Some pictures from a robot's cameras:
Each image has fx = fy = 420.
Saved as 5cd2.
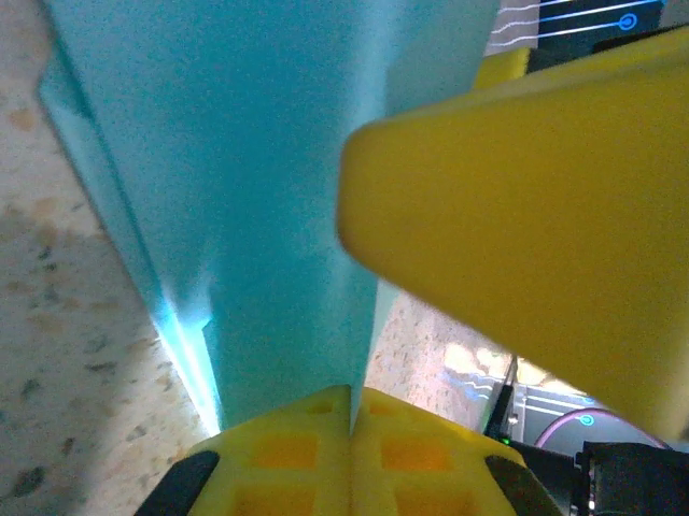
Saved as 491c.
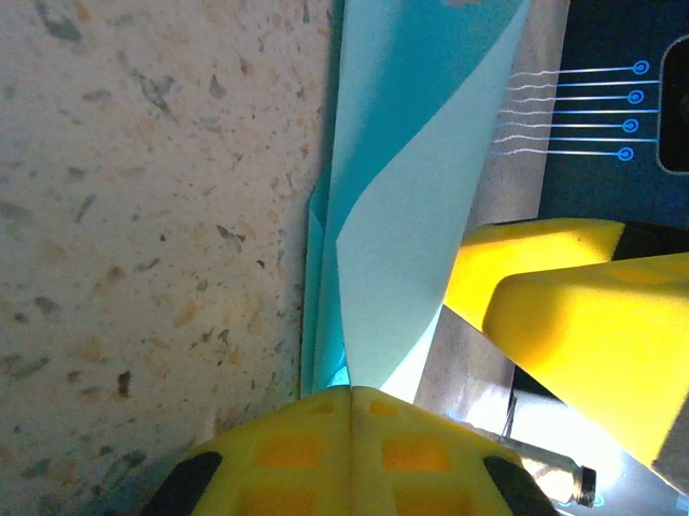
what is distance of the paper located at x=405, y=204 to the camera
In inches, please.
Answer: Approximately 3.8 inches
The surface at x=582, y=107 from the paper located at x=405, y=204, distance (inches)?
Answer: Approximately 23.9 inches
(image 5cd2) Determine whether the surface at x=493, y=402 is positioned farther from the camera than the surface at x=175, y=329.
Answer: Yes
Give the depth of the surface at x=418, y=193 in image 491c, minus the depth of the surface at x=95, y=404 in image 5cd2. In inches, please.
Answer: 1.5 inches
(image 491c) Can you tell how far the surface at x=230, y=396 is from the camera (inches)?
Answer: Approximately 2.9 inches
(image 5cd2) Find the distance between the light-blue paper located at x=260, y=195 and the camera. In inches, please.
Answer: Approximately 3.2 inches
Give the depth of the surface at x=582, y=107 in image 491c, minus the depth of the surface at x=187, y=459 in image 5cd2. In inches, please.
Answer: 20.1 inches
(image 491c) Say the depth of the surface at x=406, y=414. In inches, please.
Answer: Approximately 3.0 inches
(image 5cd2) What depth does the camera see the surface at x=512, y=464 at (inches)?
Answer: Approximately 2.4 inches
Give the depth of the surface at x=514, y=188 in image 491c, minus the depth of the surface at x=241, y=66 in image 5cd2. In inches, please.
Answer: 9.8 inches
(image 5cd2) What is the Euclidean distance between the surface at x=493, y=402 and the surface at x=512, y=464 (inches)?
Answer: Approximately 14.1 inches
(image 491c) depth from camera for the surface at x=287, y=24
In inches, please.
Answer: Approximately 2.8 inches
